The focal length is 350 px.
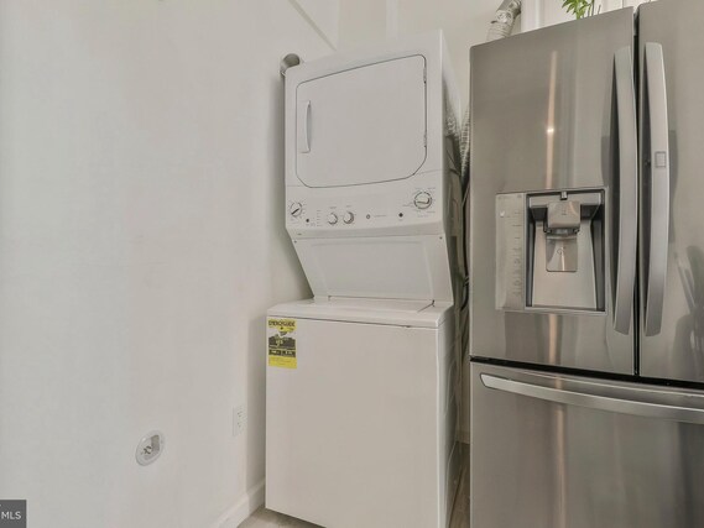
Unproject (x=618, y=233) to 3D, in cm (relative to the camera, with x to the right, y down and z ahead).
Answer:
(70, -8, 97)

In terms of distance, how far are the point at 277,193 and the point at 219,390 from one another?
878mm

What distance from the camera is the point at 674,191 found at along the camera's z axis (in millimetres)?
929

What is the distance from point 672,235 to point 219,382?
1.43m

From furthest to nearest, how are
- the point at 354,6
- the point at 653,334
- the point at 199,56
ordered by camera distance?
the point at 354,6 → the point at 199,56 → the point at 653,334

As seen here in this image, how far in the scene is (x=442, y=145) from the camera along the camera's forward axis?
131 cm

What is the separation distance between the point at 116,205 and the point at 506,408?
4.16 feet

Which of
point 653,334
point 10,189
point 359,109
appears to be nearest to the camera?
point 10,189

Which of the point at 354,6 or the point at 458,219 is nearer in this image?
the point at 458,219

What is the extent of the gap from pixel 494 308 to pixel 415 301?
1.46 feet

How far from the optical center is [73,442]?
838 millimetres

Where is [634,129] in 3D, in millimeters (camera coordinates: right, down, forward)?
(720, -346, 942)

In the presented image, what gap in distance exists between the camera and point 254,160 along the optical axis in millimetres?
1468

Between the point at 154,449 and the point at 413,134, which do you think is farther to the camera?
the point at 413,134

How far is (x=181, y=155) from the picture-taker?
3.65 feet

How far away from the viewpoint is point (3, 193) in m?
0.71

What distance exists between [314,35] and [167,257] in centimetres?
157

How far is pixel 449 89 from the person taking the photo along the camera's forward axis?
1491 mm

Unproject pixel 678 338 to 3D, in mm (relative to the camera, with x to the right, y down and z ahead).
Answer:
(818, 186, 930)

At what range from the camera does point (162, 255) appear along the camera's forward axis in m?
1.06

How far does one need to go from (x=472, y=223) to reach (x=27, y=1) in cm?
124

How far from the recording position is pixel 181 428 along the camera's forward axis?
1118mm

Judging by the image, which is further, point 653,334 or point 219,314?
point 219,314
